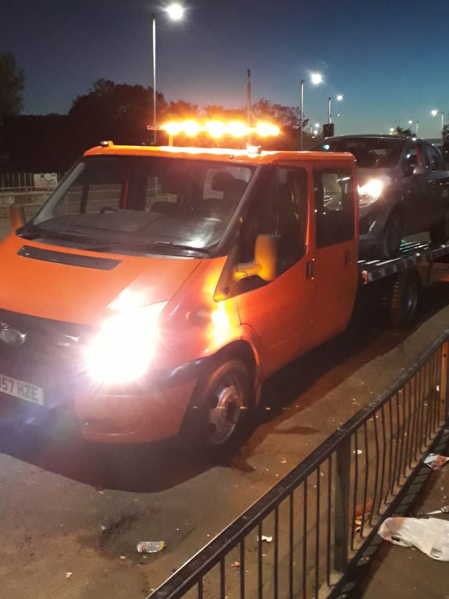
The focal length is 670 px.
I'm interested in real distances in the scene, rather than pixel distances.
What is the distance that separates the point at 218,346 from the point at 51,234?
1.73 meters

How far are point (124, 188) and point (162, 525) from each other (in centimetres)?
316

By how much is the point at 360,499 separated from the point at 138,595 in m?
1.65

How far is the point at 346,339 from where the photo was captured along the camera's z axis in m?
8.20

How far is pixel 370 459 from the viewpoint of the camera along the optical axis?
16.1ft

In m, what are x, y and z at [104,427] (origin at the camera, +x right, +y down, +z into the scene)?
(-0.74, 0.79, 4.19)

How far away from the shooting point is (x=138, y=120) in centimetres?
5912

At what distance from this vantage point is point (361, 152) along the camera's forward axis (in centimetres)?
1024

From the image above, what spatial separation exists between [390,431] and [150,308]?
173 centimetres

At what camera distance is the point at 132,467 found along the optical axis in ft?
15.5

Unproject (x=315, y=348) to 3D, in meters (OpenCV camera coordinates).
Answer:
(0.92, 0.49, 6.78)

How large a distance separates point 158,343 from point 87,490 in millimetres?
1090

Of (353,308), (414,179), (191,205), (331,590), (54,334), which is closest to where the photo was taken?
(331,590)

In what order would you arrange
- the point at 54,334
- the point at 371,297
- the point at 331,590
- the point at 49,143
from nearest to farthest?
the point at 331,590 < the point at 54,334 < the point at 371,297 < the point at 49,143

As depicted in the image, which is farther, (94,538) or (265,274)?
(265,274)

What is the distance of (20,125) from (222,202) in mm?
53370

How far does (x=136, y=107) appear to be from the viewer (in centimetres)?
5968

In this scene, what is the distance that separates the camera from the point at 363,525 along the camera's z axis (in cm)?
377

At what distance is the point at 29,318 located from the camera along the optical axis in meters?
4.36

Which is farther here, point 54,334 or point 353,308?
point 353,308

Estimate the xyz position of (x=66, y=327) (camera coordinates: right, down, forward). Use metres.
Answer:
(-0.99, 0.17, 4.21)

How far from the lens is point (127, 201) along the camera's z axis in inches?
236

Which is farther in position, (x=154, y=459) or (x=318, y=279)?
(x=318, y=279)
